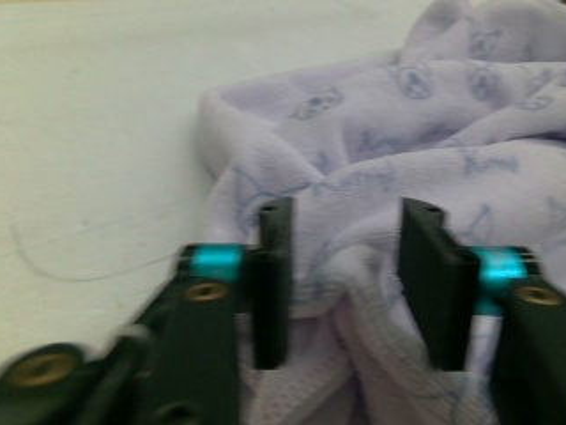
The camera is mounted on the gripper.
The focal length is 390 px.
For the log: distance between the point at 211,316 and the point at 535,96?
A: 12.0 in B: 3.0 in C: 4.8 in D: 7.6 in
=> D
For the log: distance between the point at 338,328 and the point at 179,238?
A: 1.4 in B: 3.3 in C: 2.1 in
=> B
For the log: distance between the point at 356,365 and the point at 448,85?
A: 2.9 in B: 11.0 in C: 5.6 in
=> C
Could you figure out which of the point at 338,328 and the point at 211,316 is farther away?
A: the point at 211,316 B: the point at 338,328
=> B
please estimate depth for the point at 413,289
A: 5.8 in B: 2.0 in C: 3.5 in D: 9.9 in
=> C
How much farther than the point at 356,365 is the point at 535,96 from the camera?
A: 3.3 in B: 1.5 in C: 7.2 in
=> A
